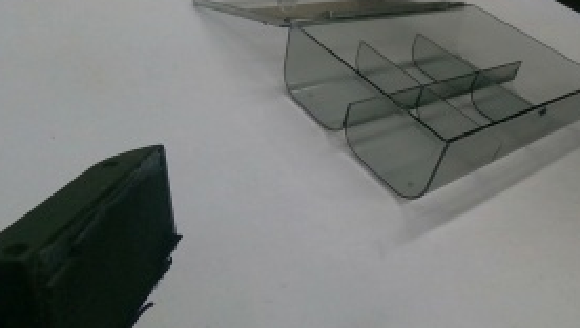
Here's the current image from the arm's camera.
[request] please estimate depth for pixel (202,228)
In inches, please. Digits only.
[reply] 7.8
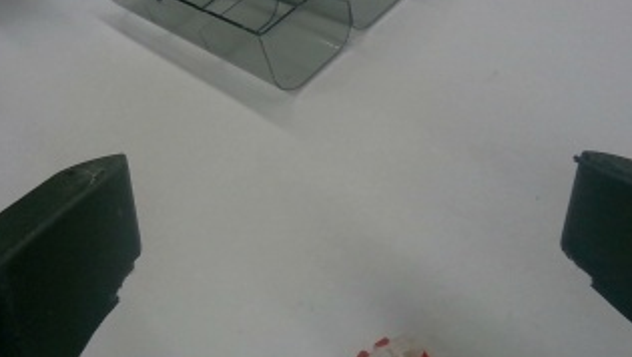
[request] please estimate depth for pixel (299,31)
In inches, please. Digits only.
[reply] 8.5
